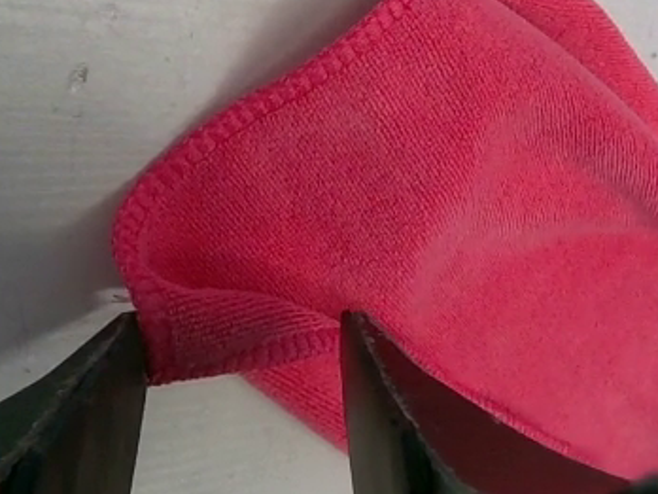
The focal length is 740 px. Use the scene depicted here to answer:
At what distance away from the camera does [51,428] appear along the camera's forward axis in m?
0.09

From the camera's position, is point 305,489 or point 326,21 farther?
point 305,489

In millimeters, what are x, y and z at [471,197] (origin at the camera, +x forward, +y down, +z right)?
(195, -13, 37)

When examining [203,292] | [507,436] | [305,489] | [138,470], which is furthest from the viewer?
[305,489]

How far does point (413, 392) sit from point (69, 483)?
45mm

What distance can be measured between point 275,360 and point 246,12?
77mm

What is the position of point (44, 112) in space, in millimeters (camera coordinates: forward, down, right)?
(134, -25, -54)

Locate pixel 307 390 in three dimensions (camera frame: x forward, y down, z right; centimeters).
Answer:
(19.1, 3.6, -0.6)

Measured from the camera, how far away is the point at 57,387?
0.329 ft

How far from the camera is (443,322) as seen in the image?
8.63 inches

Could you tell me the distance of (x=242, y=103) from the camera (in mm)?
154

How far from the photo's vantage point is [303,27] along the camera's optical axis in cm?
16.2

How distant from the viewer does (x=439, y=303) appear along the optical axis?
0.699 ft

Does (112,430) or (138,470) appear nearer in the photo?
(112,430)

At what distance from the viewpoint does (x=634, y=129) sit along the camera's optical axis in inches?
8.22

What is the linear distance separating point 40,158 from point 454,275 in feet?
0.39

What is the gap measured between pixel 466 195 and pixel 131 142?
0.292 feet

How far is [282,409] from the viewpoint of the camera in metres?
0.20

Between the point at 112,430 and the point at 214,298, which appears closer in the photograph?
the point at 112,430

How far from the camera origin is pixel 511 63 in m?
0.18

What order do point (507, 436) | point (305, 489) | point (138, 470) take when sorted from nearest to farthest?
1. point (507, 436)
2. point (138, 470)
3. point (305, 489)

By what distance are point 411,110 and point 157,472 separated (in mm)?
107

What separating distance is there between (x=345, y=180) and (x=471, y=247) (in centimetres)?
5.2
